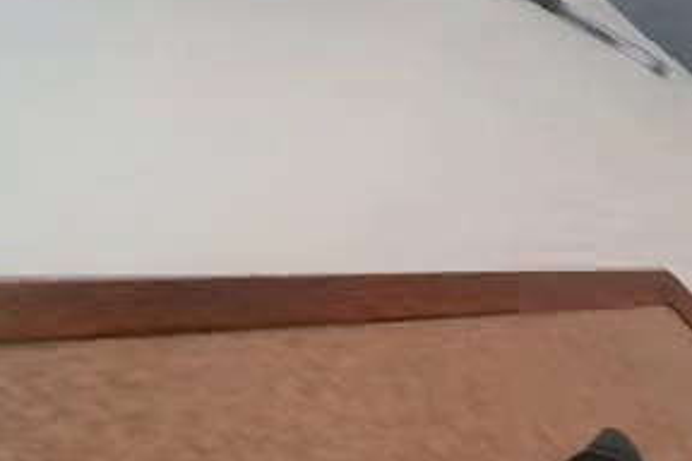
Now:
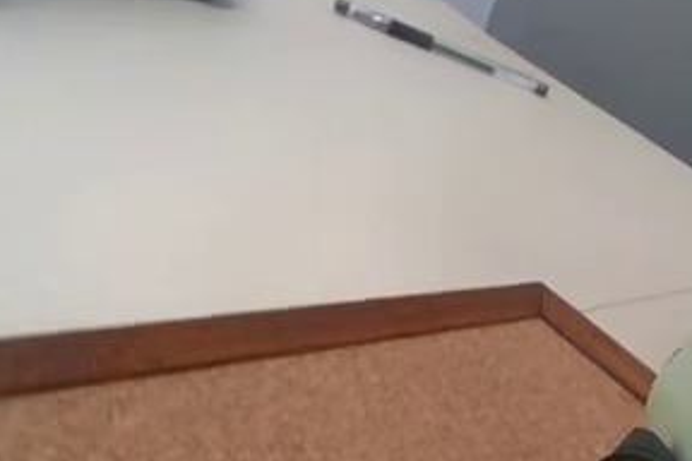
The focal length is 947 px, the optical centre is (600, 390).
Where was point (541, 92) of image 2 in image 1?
[659, 70]
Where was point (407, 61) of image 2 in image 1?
[539, 27]
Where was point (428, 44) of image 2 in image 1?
[558, 9]
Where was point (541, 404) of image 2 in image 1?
[672, 388]
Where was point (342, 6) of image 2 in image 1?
out of view
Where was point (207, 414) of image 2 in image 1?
[409, 364]
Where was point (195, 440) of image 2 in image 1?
[403, 387]
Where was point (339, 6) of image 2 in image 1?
out of view
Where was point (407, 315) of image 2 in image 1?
[560, 291]
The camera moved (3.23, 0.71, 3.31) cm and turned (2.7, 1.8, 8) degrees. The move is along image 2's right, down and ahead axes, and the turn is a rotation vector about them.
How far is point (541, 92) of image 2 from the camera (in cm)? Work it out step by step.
Same point in image 1: (659, 70)
Lens distortion: small
With the camera's turn undone = (659, 70) rotated by (-2.7, -1.8, -8) degrees = (587, 116)
Disparity in x = 587 - 541 = 46 px
Pixels from centre = 587 - 600 = -13 px
Depth = (focal length × move right - pixels from centre × move ahead) / disparity = (947 × 3.23 - (-13) × 3.31) / 46 = (3058.81 - (-43.03)) / 46 = 3101.84 / 46 = 67.4 cm
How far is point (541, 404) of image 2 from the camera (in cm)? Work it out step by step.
Same point in image 1: (672, 388)
Lens distortion: small
With the camera's turn undone = (672, 388) rotated by (-2.7, -1.8, -8) degrees = (644, 425)
Disparity in x = 644 - 541 = 103 px
Pixels from centre = 644 - 600 = 44 px
Depth = (focal length × move right - pixels from centre × move ahead) / disparity = (947 × 3.23 - 44 × 3.31) / 103 = (3058.81 - 145.64) / 103 = 2913.17 / 103 = 28.3 cm
